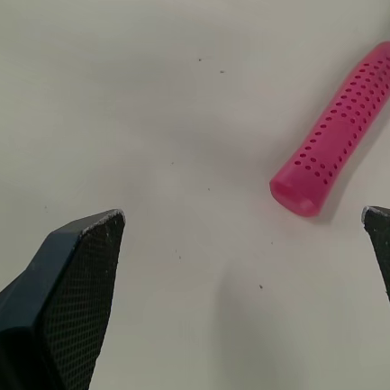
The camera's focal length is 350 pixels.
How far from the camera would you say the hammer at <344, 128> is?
Approx. 14.6 centimetres.
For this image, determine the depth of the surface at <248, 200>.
Approx. 14.8 centimetres.
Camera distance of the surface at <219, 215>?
Approx. 14.7 centimetres.
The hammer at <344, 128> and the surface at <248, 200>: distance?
Approx. 5.1 centimetres.
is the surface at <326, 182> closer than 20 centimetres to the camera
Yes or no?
Yes.
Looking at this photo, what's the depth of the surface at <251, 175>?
Approx. 15.3 centimetres.
